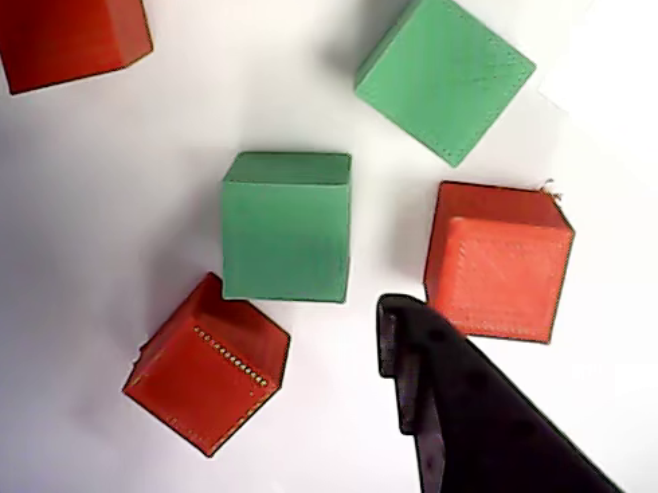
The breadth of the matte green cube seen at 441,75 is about 23 mm.
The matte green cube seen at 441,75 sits 118 mm from the camera.
